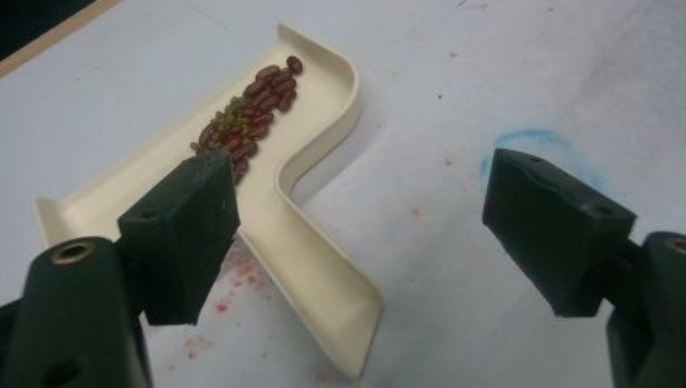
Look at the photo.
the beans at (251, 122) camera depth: 20.2 centimeters
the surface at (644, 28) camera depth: 17.2 centimeters
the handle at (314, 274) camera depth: 15.0 centimeters
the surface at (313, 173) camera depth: 17.7 centimeters
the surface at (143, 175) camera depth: 20.6 centimeters
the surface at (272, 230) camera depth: 16.6 centimeters
